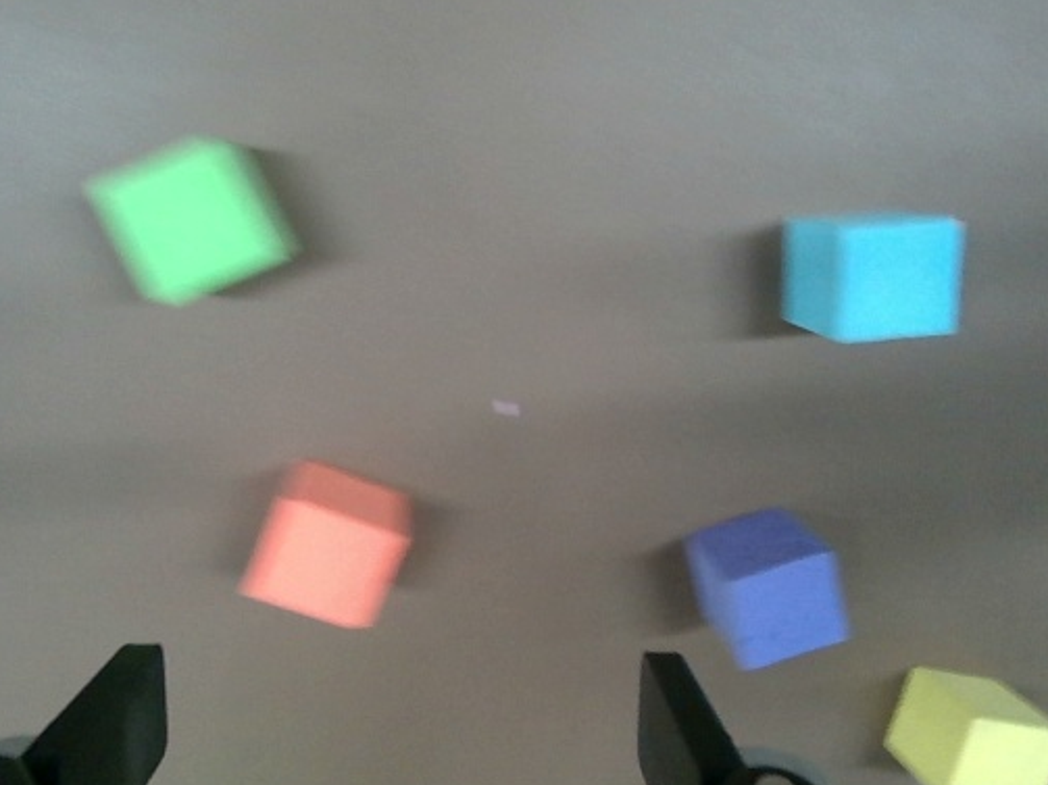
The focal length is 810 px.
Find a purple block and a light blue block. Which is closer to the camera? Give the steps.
Purple block: pixel (765, 588), depth: about 43.8 cm
Light blue block: pixel (871, 275), depth: about 39.3 cm
Compare the depths: 39.3 < 43.8
Closer: light blue block
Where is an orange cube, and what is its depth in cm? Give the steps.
Pixel: (326, 544)
Endpoints: (307, 614), (357, 477)
Size in pixels = sqrt((357 - 307)^2 + (614 - 477)^2) = 146 px
True size: about 7.9 cm
Depth = focal length * true size / size in pixels = 810 * 7.9 / 146 = 43.8 cm
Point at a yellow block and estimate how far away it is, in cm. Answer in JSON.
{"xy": [971, 740], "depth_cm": 47.1}
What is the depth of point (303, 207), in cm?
42.5
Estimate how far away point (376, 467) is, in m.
0.47
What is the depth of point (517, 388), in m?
0.46
